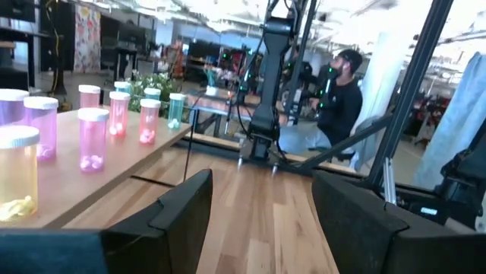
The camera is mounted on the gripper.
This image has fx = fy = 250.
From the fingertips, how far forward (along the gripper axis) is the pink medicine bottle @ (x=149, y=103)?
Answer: The pink medicine bottle @ (x=149, y=103) is 23.4 cm ahead.
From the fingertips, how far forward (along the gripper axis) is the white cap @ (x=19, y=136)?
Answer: The white cap @ (x=19, y=136) is 5.0 cm ahead.
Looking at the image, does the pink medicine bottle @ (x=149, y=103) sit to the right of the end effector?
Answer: No.
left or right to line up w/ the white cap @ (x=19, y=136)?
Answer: That's left.
